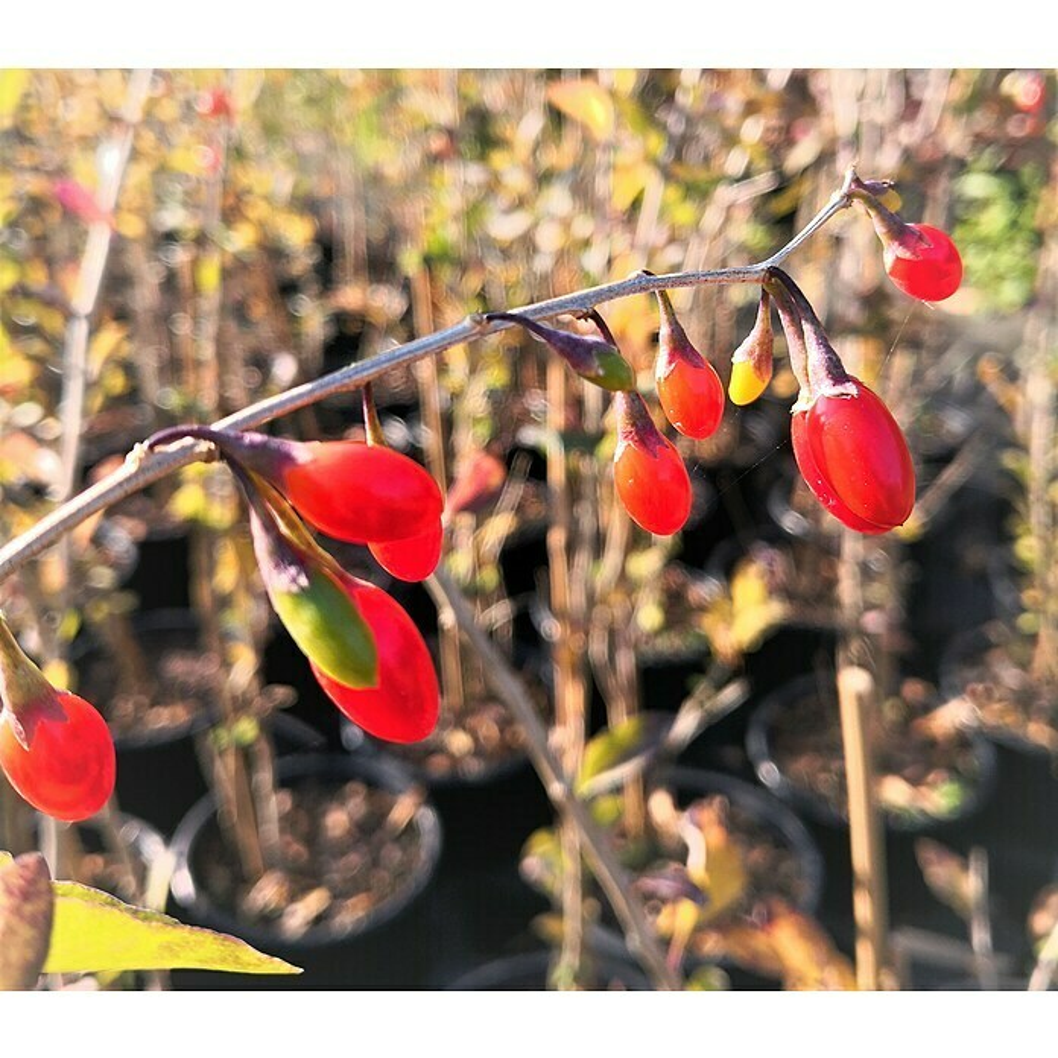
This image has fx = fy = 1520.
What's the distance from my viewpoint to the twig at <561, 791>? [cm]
41.4 centimetres.
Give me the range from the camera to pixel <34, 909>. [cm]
26.2 centimetres.
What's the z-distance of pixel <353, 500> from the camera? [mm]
246 millimetres.
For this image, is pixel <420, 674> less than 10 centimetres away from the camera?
No.
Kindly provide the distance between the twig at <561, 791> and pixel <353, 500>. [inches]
7.4 inches.
